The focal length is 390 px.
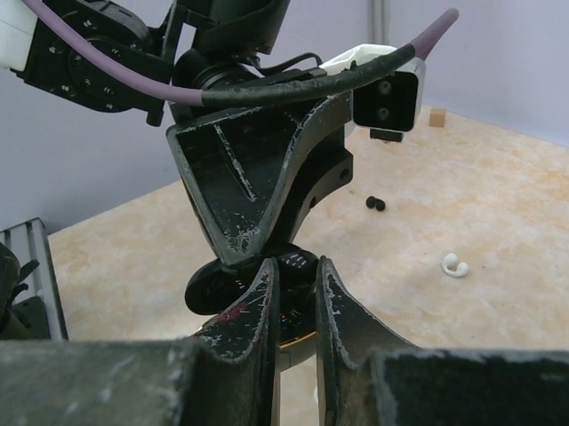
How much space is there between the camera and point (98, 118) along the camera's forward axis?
62.5 cm

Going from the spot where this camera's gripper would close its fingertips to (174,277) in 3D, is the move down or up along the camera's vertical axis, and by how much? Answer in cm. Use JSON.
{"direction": "down", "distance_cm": 5.7}

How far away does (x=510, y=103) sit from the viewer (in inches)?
24.99

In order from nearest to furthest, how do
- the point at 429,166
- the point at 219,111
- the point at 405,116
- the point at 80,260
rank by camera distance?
1. the point at 219,111
2. the point at 405,116
3. the point at 80,260
4. the point at 429,166

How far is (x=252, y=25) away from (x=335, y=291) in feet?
0.662

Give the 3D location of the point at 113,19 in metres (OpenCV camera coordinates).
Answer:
(-0.100, -0.114, 0.232)

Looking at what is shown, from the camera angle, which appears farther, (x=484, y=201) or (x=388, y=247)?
(x=484, y=201)

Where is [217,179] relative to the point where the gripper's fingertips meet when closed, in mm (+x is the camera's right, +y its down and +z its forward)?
(-38, -37, 34)

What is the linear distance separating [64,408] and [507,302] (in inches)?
16.17

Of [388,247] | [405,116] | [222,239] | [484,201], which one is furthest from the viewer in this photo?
[484,201]

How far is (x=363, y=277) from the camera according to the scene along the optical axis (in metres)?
0.421

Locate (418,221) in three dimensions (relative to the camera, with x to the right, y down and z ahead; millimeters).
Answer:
(171, 11, 480)

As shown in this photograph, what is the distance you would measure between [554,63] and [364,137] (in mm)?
314

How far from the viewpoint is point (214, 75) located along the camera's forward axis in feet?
0.815

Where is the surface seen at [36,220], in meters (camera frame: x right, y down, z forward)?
(-0.395, 0.012, 0.639)

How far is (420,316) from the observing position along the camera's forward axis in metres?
0.366

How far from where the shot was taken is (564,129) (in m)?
0.575

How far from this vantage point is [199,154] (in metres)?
0.193

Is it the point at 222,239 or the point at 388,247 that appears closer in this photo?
the point at 222,239

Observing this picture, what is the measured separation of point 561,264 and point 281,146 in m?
0.362

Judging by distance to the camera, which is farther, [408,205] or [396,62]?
[408,205]

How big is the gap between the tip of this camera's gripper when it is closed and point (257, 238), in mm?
23

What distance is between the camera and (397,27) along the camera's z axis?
0.778 metres

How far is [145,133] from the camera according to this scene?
0.671m

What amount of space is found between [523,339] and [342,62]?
0.948 ft

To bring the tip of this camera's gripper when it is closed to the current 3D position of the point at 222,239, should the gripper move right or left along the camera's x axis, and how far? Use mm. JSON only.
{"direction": "left", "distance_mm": 32}

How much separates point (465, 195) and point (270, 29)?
370mm
